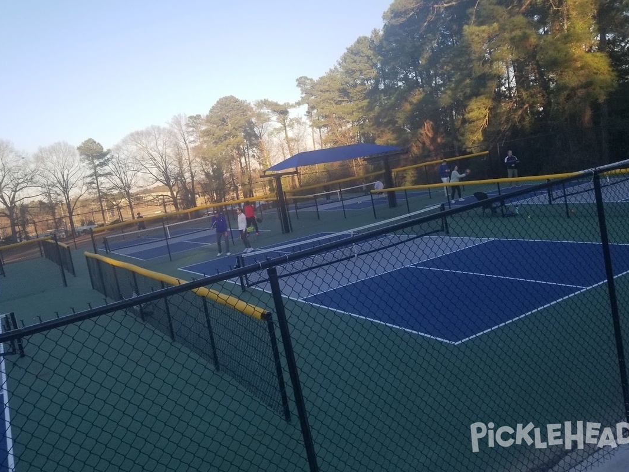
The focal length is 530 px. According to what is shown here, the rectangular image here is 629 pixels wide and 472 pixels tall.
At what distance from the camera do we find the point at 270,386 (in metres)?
5.59

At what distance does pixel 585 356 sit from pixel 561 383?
0.61m

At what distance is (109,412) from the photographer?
6.24m

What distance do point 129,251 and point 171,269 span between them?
8.90 m

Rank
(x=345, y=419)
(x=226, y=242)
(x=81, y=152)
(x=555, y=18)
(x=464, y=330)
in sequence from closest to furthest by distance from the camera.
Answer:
1. (x=345, y=419)
2. (x=464, y=330)
3. (x=226, y=242)
4. (x=555, y=18)
5. (x=81, y=152)

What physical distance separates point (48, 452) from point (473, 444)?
423cm

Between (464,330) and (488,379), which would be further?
(464,330)

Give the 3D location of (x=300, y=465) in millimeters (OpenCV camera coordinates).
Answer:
(-119, 1929, 4504)

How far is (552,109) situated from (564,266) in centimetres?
1836

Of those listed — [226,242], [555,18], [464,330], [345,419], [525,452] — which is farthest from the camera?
[555,18]

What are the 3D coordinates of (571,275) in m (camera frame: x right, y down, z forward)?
(4.20, 0.65, 8.63)

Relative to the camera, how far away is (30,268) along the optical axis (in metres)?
25.6

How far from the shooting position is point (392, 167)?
3579 cm

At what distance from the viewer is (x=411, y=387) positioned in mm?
5500

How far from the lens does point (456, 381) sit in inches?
217

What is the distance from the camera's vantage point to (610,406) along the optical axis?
437cm

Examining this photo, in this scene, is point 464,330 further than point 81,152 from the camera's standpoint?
No

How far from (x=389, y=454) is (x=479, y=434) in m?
0.77

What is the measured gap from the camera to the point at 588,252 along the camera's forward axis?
32.9 feet

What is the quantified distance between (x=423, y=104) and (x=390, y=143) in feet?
17.0

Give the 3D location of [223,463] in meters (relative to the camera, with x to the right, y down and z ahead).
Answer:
(-0.78, 1.95, 4.60)

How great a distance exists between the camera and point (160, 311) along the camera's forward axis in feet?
28.8
